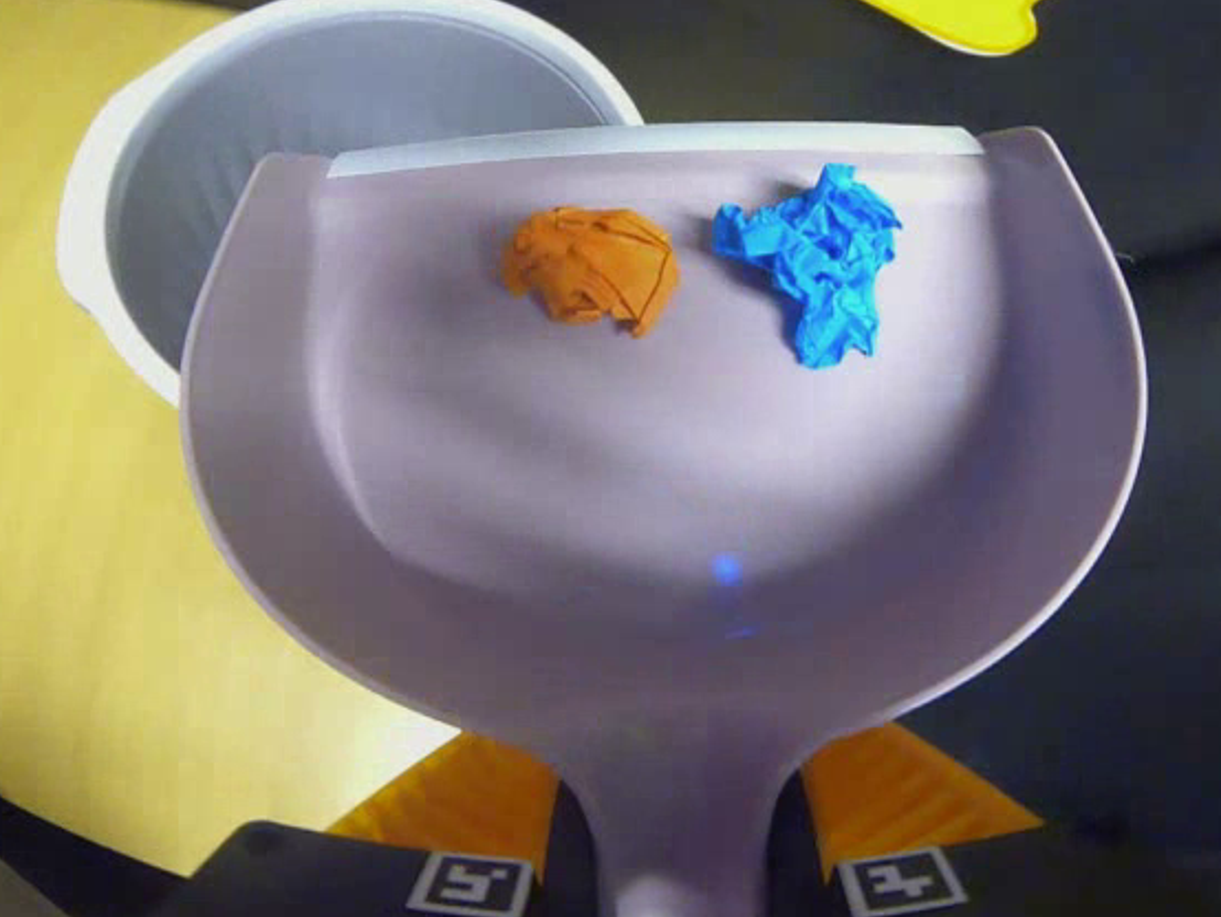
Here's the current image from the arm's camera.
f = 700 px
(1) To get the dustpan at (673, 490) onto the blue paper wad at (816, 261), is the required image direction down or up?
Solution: Up
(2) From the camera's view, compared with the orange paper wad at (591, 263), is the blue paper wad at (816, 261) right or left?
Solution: Right
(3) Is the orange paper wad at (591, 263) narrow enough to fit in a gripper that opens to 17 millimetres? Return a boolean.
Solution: False
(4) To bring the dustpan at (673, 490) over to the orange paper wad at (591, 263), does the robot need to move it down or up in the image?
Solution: Up
